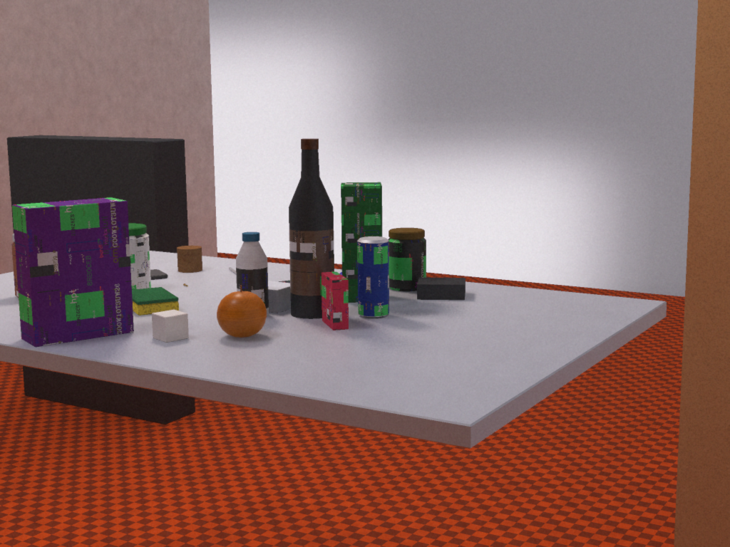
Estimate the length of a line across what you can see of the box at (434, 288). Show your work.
Real size ≈ 8.7 cm
Endpoints: (417, 288), (465, 289)
Size in pixels = √((465 - 417)² + (289 - 288)²) = 48 px
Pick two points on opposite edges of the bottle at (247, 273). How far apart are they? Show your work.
Real size ≈ 5.3 cm
Endpoints: (236, 274), (267, 273)
Size in pixels = √((267 - 236)² + (274 - 273)²) = 31 px
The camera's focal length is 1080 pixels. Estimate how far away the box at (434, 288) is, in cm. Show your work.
Depth = focal length × real size / size in pixels = 1080 × 8.7 / 48 = 195.8 cm
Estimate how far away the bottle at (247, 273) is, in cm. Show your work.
Depth = focal length × real size / size in pixels = 1080 × 5.3 / 31 = 184.6 cm
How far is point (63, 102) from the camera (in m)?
5.65
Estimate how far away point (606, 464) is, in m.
3.51
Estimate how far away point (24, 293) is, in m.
1.66
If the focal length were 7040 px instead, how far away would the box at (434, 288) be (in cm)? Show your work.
Depth = focal length × real size / size in pixels = 7040 × 8.7 / 48 = 1276.0 cm
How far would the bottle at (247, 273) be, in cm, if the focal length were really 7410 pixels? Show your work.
Depth = focal length × real size / size in pixels = 7410 × 5.3 / 31 = 1266.9 cm
